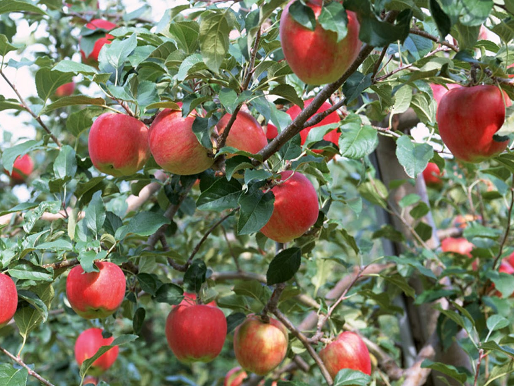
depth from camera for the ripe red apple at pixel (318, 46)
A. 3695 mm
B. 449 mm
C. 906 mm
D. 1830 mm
C
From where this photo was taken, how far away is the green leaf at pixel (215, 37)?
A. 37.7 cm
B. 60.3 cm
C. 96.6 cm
C
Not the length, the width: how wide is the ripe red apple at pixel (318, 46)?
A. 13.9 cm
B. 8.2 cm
B
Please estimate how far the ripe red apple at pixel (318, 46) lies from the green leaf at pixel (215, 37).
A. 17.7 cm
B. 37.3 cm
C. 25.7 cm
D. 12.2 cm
D
